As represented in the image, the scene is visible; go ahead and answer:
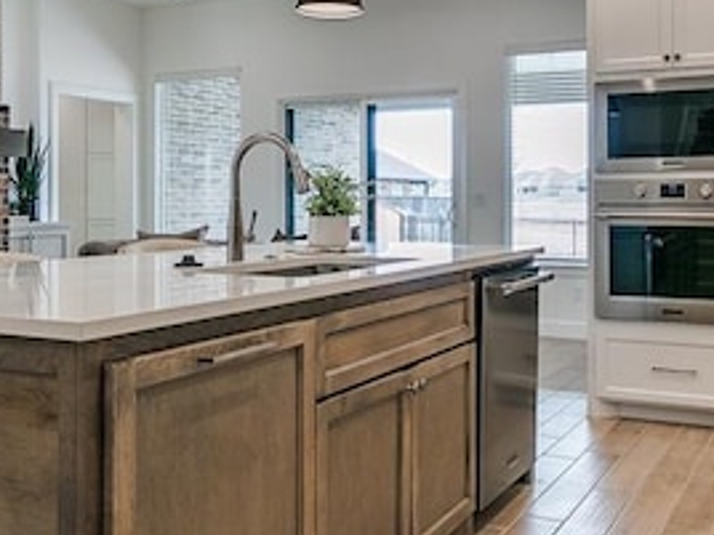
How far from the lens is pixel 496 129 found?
7.21 m

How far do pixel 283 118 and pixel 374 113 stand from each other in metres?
0.93

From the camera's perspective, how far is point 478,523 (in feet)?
10.2

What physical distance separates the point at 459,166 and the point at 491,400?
465 centimetres

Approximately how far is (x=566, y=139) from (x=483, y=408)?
4.54m

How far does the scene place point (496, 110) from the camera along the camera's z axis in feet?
23.6

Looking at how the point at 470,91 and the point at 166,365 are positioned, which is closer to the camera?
the point at 166,365

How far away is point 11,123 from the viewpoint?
7.62m

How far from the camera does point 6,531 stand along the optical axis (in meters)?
1.58

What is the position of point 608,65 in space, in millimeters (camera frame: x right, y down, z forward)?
(1245, -1002, 4262)

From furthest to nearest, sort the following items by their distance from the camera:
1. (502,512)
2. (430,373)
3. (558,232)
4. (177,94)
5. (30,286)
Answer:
(177,94), (558,232), (502,512), (430,373), (30,286)

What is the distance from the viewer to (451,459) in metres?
2.76

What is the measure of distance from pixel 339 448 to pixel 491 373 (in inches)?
37.3

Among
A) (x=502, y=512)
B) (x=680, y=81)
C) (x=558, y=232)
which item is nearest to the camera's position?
(x=502, y=512)

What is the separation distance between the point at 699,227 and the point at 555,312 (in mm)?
3051

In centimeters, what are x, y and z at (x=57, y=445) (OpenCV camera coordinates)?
(-48, 28, 150)

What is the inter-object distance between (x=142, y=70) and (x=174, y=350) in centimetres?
777

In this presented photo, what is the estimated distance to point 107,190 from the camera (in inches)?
340

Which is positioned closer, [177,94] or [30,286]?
[30,286]

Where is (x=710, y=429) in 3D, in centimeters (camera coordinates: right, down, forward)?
(167, 76, 423)

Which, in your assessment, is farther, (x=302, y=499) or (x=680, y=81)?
(x=680, y=81)

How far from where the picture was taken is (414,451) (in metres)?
2.48

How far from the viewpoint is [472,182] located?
7345 mm
